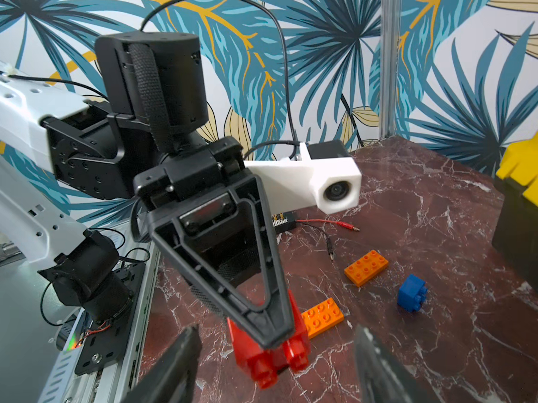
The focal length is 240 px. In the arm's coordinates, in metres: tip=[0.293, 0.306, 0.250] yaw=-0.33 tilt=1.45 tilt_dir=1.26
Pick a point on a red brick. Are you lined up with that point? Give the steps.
Red brick: at (270, 359)
Going straight down, the gripper lands at: (276, 337)
Offset right in the picture ≈ -0.008 m
Offset up in the picture ≈ 0.006 m, ignoring height (the point only appears below the landing spot because of the viewpoint)
Picture right, in the arm's axes = (cos(yaw), sin(yaw)) = (cos(-0.33), sin(-0.33)) = (0.946, -0.324)
Picture up, in the arm's axes = (-sin(yaw), cos(yaw)) = (0.324, 0.946)
Move = offset right · picture right + offset up · picture up = -0.008 · (0.946, -0.324) + 0.006 · (0.324, 0.946) = (-0.006, 0.008) m
New position = tip + move = (0.293, 0.306) + (-0.006, 0.008) = (0.287, 0.314) m
Length of the move = √((-0.006)² + 0.008²) = 0.010 m
Lined up (within 0.02 m)? 0.010 < 0.02, so yes
